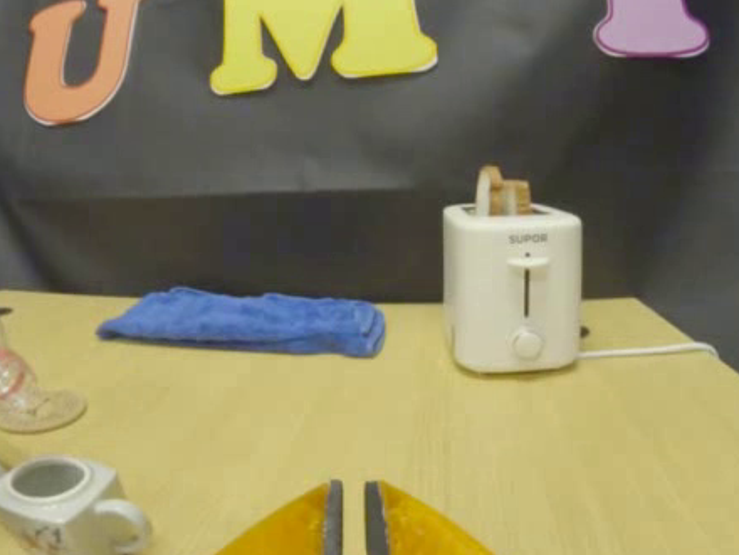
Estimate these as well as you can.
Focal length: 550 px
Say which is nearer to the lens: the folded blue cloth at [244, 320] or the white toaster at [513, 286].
The white toaster

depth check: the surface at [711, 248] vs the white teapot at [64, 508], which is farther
The surface at [711, 248]

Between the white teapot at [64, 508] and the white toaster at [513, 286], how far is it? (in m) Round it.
Around 0.40 metres

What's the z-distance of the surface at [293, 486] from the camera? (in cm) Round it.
Around 33 centimetres

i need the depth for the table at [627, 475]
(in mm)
Around 303 millimetres

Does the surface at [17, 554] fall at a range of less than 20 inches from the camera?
Yes

